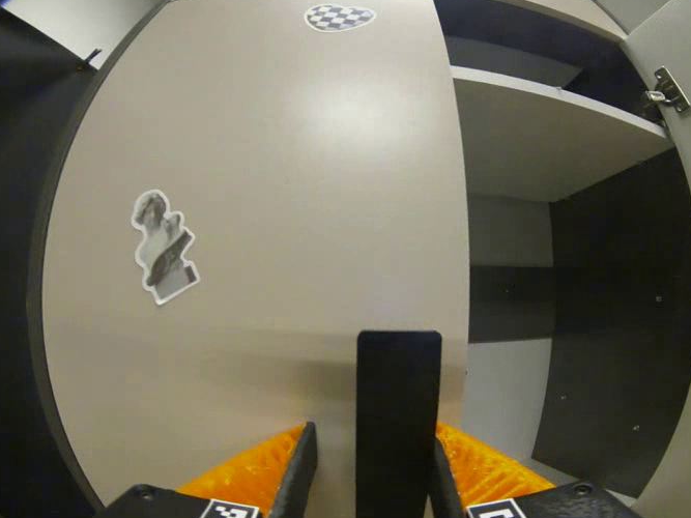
(1) Measured from the camera, is the spot at <198, 213> farther than the spot at <595, 128>?
Solution: no
(2) From the camera's point of view, how much farther is the spot at <167, 108> than the spot at <157, 410> (inches)? Digits only.
Solution: 0.9
(3) Estimate the real-world distance between the spot at <160, 286> and the spot at <157, 410>. Answer in inches. Digits only.
Solution: 2.8
